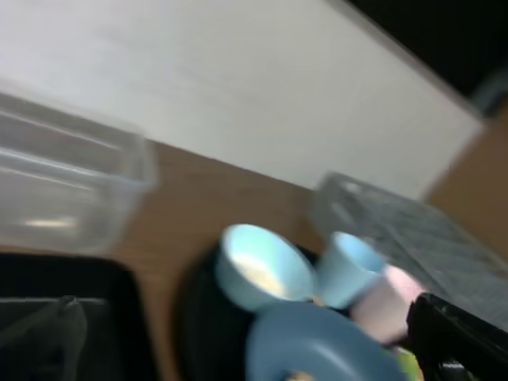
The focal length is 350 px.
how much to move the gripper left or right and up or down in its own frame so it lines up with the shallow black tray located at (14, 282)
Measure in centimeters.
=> left 17.6 / down 10.3
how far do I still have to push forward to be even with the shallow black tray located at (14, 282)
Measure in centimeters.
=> 12.9
